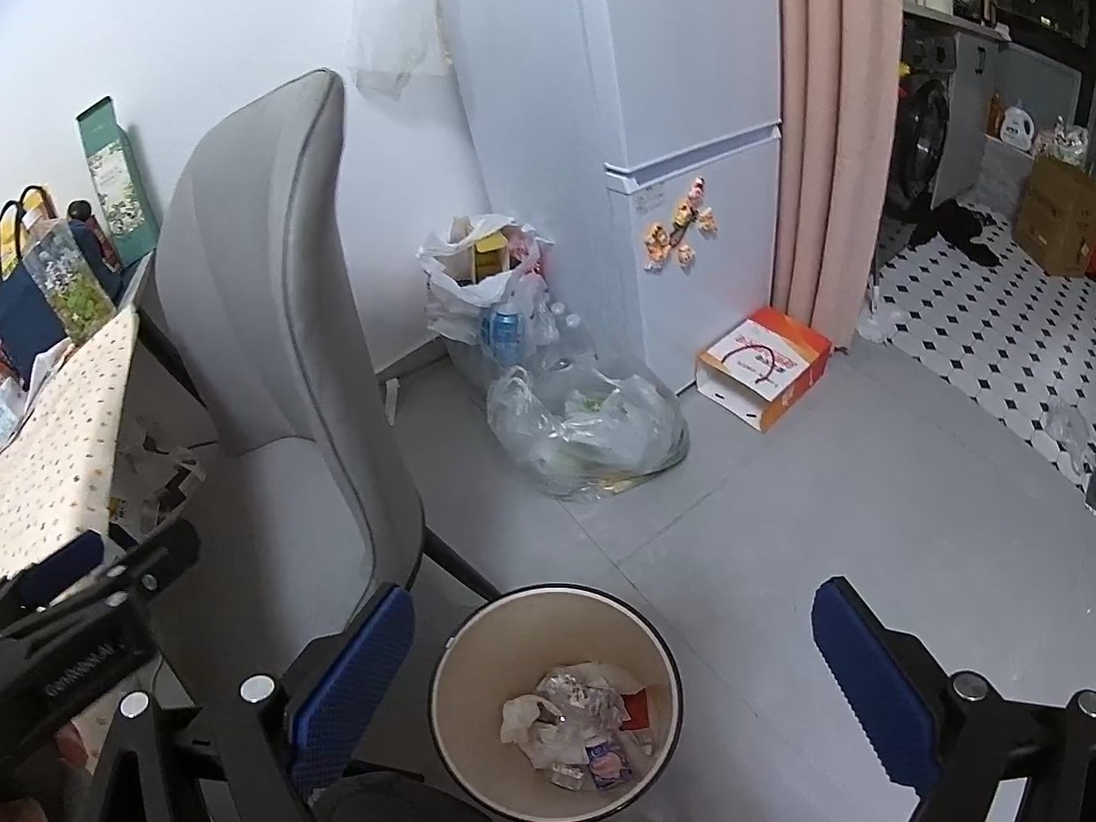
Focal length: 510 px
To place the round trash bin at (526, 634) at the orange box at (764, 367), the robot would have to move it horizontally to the right in the image.
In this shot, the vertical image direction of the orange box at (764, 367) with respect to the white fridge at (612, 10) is down.
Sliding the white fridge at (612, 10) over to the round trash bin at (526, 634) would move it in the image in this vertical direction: down.
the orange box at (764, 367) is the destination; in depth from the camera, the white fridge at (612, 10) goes farther
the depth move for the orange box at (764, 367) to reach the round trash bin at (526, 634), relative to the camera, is closer
